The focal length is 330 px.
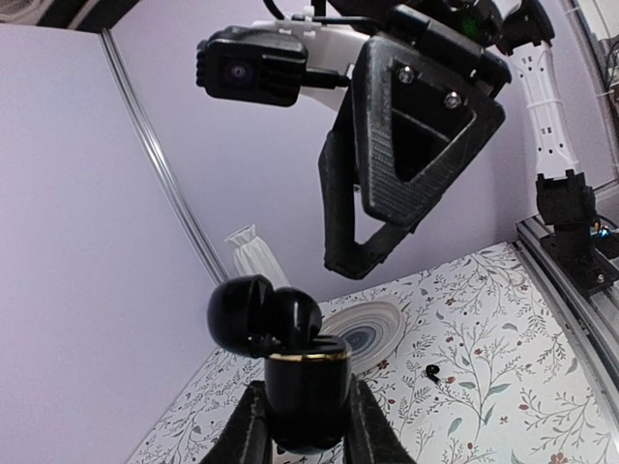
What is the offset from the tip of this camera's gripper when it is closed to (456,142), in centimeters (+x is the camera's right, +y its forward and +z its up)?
(5.3, 1.3, 8.2)

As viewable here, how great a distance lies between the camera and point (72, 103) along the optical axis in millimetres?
597

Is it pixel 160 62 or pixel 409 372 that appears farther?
pixel 160 62

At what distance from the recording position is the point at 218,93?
0.499 feet

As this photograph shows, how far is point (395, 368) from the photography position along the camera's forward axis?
432 mm

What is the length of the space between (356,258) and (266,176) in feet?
2.11

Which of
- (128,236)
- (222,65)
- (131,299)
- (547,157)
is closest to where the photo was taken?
(222,65)

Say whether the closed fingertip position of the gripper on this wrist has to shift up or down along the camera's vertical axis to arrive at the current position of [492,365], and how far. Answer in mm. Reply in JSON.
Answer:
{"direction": "down", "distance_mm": 118}

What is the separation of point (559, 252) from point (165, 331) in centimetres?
77.6

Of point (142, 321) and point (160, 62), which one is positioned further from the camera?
point (160, 62)

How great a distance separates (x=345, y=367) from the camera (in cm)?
7.2

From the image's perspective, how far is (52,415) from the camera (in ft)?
1.21

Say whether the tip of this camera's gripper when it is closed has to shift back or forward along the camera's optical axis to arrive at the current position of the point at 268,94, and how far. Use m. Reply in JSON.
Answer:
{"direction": "forward", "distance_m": 0.060}

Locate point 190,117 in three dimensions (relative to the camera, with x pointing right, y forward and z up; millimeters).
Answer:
(-286, 749, 271)

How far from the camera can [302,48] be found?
14.0cm

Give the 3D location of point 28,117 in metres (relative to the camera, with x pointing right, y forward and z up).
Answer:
(-0.571, 0.485, 0.226)

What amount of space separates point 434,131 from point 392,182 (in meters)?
0.05

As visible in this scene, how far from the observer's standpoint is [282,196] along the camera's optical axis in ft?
2.47

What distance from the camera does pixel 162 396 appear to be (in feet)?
1.91

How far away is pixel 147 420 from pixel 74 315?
0.814ft

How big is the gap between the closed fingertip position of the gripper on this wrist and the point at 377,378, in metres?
0.39

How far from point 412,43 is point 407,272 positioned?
2.171 ft

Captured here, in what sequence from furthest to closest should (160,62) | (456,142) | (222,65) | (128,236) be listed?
(160,62)
(128,236)
(222,65)
(456,142)

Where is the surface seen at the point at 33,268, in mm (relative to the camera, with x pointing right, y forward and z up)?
(-480, 440, -72)

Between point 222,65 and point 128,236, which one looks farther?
point 128,236

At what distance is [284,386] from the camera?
0.228 ft
